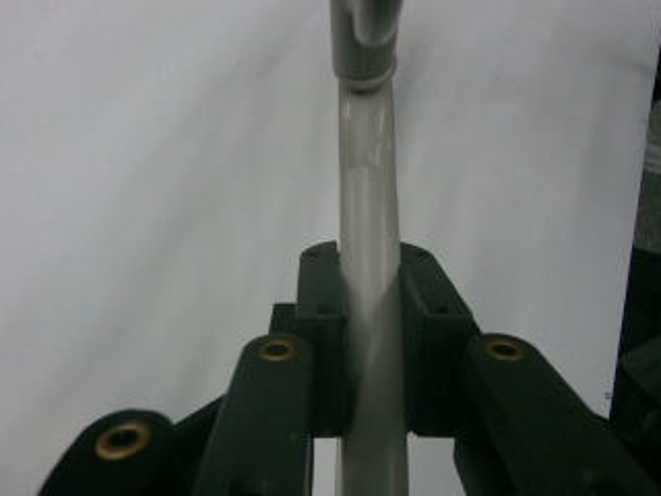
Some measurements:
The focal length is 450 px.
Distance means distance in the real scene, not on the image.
**How distant is the spot at (259, 346) from the spot at (488, 300)?**
Roughly 0.188 m.

**distance from the spot at (193, 203) to the spot at (366, 244)?**
Looks like 0.184 m.

**Say the depth of the spot at (494, 149).**
About 0.290 m.

**How much farther away does the spot at (193, 203) sit than the spot at (259, 346)?**
Looks like 0.187 m.

**Need depth of the spot at (209, 288) from the camera.**
0.232 m or so.

**State how much farther from the camera the spot at (488, 300) is than the spot at (350, 333).**
Around 0.143 m, I think.

